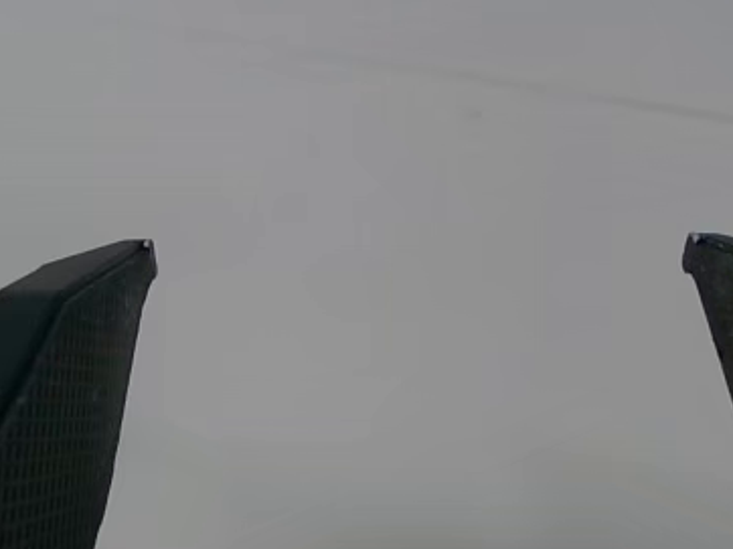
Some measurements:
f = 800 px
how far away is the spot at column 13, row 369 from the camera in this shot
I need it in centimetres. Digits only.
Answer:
6.7
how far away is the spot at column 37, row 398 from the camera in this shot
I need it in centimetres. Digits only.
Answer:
6.8
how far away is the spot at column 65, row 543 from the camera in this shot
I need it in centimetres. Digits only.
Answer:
7.4
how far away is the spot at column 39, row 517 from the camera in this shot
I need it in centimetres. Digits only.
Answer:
6.9
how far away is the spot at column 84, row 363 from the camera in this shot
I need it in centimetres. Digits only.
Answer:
7.8
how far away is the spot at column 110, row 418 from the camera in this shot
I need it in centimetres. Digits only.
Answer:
8.7
